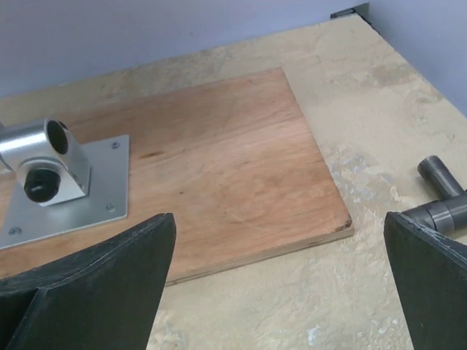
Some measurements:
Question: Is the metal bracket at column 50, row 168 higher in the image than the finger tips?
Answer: yes

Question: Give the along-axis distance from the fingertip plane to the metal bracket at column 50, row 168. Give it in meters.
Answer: approx. 0.097 m

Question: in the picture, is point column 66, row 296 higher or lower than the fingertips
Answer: lower

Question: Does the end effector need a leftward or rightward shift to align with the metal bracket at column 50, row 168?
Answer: left

